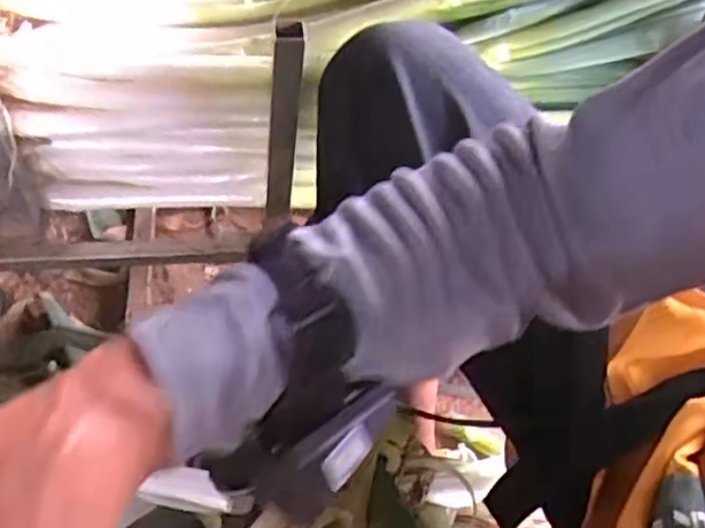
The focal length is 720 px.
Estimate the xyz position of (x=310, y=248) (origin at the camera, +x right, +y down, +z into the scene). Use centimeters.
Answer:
(-1.8, -0.7, 29.4)

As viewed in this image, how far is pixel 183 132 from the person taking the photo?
0.67 m

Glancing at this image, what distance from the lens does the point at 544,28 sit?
595mm

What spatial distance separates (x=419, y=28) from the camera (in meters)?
0.54

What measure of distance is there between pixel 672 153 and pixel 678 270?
0.08m

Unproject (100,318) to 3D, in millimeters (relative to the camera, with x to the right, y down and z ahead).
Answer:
(-311, 66, 876)

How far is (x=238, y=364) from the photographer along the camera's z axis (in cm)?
25.8

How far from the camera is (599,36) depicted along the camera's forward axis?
60.1 centimetres

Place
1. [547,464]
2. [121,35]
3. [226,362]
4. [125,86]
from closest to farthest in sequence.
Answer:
[226,362] → [547,464] → [125,86] → [121,35]

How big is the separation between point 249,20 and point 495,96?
293 millimetres

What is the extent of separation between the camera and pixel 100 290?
35.49 inches

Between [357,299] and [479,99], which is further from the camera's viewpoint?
[479,99]

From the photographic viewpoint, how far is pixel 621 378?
45.7cm

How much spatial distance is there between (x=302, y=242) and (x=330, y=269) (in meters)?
0.02

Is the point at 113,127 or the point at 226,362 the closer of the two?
the point at 226,362

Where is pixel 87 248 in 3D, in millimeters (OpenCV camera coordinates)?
(-265, -16, 708)

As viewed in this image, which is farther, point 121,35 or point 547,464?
point 121,35

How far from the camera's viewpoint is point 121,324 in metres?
0.88

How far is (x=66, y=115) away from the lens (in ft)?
2.09

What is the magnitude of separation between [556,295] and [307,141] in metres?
0.39

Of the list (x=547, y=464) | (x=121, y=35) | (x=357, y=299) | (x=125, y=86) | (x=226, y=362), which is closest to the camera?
(x=226, y=362)

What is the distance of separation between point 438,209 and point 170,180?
1.530 ft

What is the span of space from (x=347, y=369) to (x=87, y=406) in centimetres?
11.4
